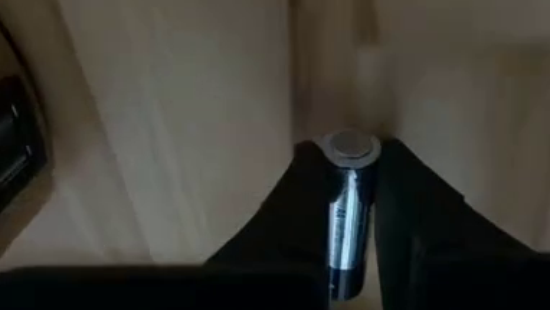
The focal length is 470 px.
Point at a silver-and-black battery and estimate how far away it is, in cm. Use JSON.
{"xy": [350, 146], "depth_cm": 10.1}
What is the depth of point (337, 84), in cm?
10.3
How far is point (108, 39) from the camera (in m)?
0.107
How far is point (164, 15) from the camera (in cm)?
10.1
